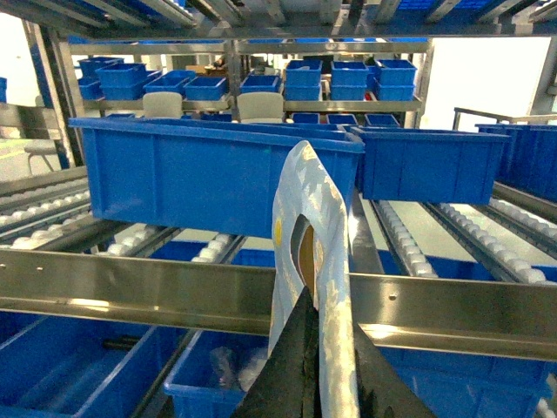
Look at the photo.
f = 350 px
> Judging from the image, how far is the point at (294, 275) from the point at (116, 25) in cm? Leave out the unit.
130.7
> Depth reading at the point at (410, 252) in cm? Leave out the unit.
55.7
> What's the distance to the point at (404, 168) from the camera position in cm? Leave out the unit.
84.3
